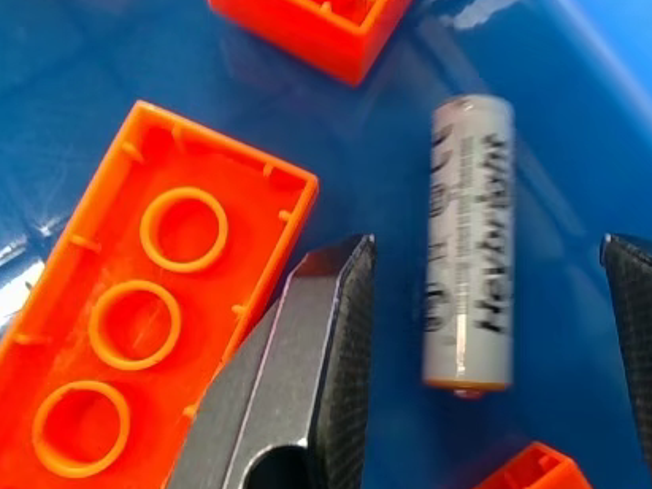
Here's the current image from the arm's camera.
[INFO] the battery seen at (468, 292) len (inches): 2.0
